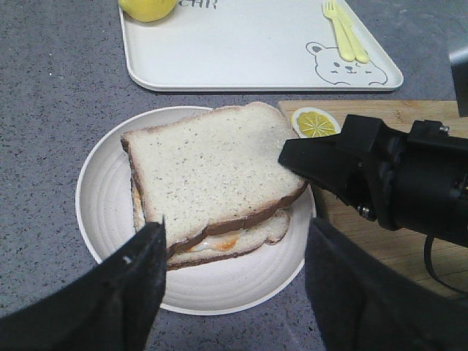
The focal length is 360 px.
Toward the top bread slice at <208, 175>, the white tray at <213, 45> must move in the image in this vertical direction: down.
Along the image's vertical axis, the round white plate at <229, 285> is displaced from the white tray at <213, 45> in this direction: down.
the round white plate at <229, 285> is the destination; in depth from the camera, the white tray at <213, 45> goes closer
